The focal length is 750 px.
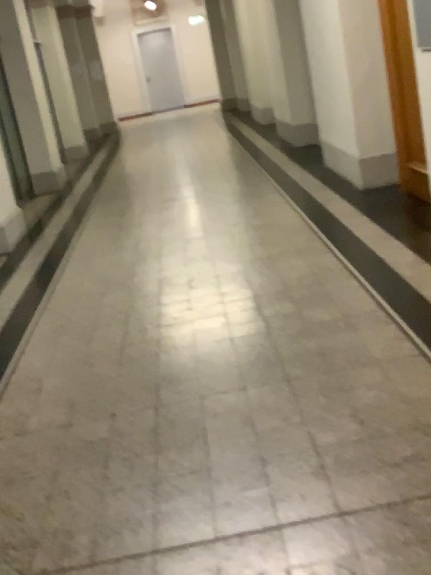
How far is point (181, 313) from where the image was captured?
4505mm

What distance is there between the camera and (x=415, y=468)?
2.62 meters

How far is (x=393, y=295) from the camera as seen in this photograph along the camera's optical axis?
162 inches

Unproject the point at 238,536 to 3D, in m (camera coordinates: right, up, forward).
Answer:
(0.07, -0.77, 2.44)

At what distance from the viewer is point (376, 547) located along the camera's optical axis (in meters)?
2.28

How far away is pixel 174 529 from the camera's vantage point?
254cm

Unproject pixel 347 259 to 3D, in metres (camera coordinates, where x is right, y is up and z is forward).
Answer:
(0.84, 0.18, 4.86)

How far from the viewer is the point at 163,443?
10.1 ft

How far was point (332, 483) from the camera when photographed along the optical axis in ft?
8.61

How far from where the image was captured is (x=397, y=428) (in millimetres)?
2870

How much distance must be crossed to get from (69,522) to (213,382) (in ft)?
3.46

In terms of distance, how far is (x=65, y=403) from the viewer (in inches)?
143

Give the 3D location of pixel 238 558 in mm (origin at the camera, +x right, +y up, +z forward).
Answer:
(69, -803, 2348)
